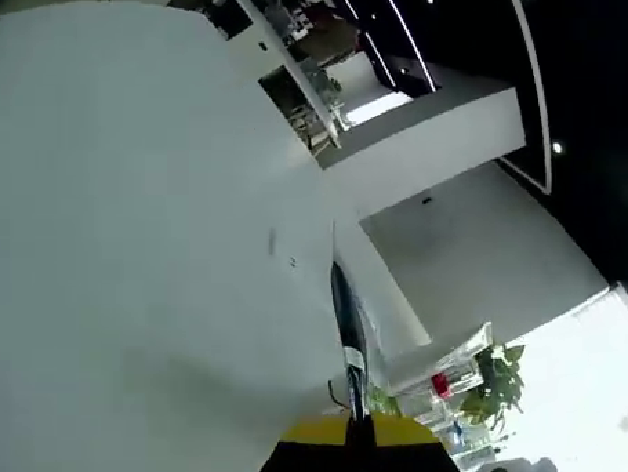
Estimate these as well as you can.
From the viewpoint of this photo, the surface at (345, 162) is 254 centimetres away.
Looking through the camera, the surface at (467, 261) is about 260 centimetres away.
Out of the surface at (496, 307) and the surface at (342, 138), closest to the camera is the surface at (496, 307).
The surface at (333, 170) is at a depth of 259 centimetres.
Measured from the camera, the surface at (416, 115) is 244 centimetres away.
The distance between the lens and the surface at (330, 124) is 237 centimetres.
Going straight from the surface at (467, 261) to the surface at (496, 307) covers 58 centimetres.
